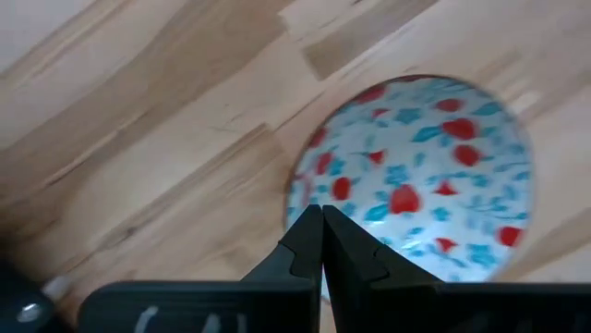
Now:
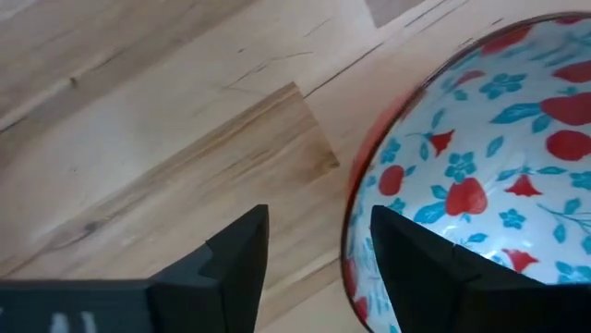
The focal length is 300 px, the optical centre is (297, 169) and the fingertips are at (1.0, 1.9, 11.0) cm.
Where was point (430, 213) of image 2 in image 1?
[377, 213]
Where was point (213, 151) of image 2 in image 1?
[212, 173]
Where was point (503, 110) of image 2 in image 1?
[417, 132]
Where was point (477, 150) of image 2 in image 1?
[407, 163]
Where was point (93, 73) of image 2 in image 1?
[132, 126]
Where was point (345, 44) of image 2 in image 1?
[299, 93]
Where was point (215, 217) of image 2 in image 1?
[216, 221]
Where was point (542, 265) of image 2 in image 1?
[461, 247]
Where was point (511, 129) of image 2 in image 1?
[426, 145]
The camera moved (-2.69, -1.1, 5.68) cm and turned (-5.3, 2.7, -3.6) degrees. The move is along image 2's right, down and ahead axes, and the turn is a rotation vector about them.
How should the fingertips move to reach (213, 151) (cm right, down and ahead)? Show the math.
Same point in image 1: (212, 173)
Lens distortion: small
Without the rotation = (212, 173) rotated by (5.3, -2.7, 3.6) degrees = (197, 139)
Parallax in x = 197 - 213 = -16 px
Pixels from centre = 197 - 297 = -100 px
Depth = (focal length * move right - pixels from centre * move ahead) / parallax = (300 * (-2.69) - (-100) * 5.68) / (-16) = (-807 - (-568)) / (-16) = -239 / (-16) = 14.9 cm
Right of the camera = (x - centre x) * depth / focal length = (213 - 297) * 14.9 / 300 = -4.2 cm
Down from the camera = (y - centre y) * depth / focal length = (151 - 169) * 14.9 / 300 = -0.9 cm
Offset = (right, down, depth) - fingertips = (-4.2, -0.9, 14.9) - (1.0, 1.9, 11.0) = (-5.2, -2.8, 3.9) cm
Would closing now pinch that exact spot? no
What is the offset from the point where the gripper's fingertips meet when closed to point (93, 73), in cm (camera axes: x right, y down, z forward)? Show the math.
Same point in image 1: (132, 126)
Lens distortion: small
Without the rotation = (132, 126) rotated by (5.3, -2.7, 3.6) degrees = (114, 84)
Parallax in x = 114 - 93 = 21 px
Pixels from centre = 114 - 297 = -183 px
Depth = (focal length * move right - pixels from centre * move ahead) / parallax = (300 * (-2.69) - (-183) * 5.68) / 21 = (-807 - (-1039.44)) / 21 = 232.44 / 21 = 11.1 cm
Right of the camera: about -7.7 cm
Down from the camera: about -3.6 cm
Offset = (right, down, depth) - fingertips = (-7.7, -3.6, 11.1) - (1.0, 1.9, 11.0) = (-8.7, -5.5, 0.1) cm
Would closing now pinch that exact spot? no
